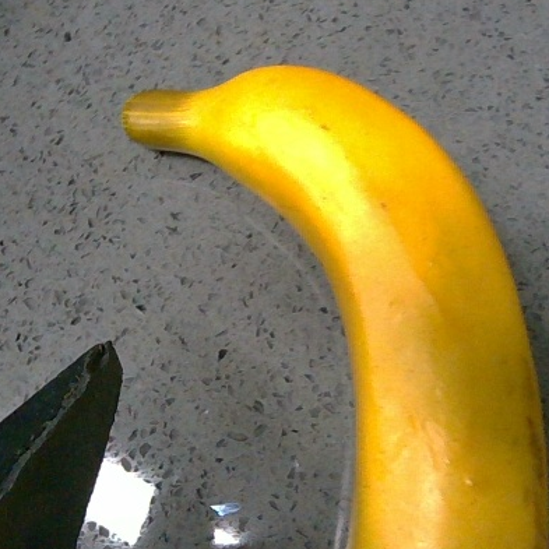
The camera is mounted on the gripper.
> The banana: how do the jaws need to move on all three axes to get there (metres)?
Right by 0.022 meters / down by 0.018 meters / back by 0.013 meters
